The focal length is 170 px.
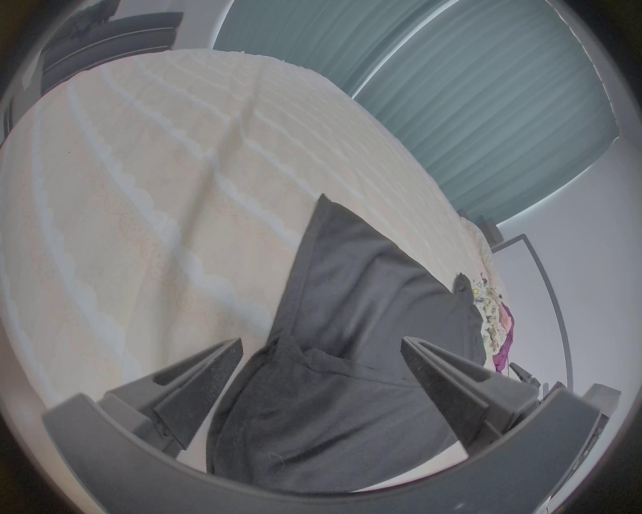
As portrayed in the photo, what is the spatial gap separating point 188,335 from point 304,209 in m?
0.16

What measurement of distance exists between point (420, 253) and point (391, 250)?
0.14m

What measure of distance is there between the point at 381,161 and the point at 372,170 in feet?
0.41

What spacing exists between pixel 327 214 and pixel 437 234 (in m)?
0.45

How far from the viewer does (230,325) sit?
4.11 inches

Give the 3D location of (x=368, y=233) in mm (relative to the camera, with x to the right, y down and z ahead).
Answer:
(64, -31, 226)

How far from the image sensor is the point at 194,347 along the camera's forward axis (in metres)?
0.09

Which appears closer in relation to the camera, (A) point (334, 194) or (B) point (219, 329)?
(B) point (219, 329)

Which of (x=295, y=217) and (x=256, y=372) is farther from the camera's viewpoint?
(x=295, y=217)

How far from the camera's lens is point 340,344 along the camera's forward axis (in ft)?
0.44

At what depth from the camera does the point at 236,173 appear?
6.16 inches

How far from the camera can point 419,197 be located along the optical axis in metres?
0.53

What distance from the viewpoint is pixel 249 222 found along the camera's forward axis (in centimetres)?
14.5

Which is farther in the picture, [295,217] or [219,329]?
[295,217]

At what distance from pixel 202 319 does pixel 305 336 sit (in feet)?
0.24

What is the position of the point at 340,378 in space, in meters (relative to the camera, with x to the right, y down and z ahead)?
(0.016, 0.098, 0.122)

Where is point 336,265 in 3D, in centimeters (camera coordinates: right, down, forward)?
(1.6, 0.8, 17.0)

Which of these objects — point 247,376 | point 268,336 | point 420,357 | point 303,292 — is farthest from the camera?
point 303,292

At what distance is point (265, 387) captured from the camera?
3.63 inches

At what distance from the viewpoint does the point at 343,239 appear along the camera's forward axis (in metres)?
0.20

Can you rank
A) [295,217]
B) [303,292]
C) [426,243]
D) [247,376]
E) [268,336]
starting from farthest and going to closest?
[426,243] → [295,217] → [303,292] → [268,336] → [247,376]

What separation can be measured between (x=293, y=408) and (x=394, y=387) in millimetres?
114

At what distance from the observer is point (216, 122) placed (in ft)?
0.55
